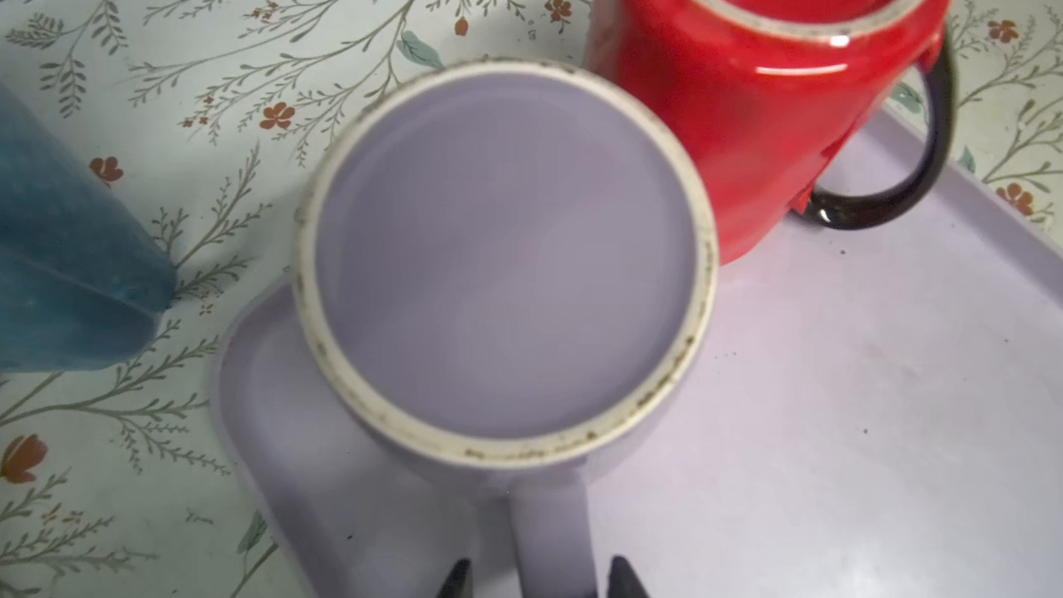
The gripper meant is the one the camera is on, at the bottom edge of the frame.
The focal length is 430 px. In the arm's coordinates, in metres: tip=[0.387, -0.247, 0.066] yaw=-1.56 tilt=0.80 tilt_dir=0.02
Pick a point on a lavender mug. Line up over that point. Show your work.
Lavender mug: at (501, 261)
Where the gripper would land: (535, 586)
Error right in the image: about -0.005 m
Error up in the image: about 0.056 m
Image right, in the arm's axes = (cos(yaw), sin(yaw)) = (cos(-1.56), sin(-1.56)) = (0.011, -1.000)
Image up, in the arm's axes = (-sin(yaw), cos(yaw)) = (1.000, 0.011)
Move = error right * image right + error up * image up = -0.005 * (0.011, -1.000) + 0.056 * (1.000, 0.011) = (0.056, 0.006) m
Goal = tip + move = (0.387, -0.247) + (0.056, 0.006) = (0.443, -0.241) m
Distance to move = sqrt(0.056^2 + 0.006^2) = 0.056 m
Lined up to begin with (within 0.02 m)? 0.056 >= 0.02, so no
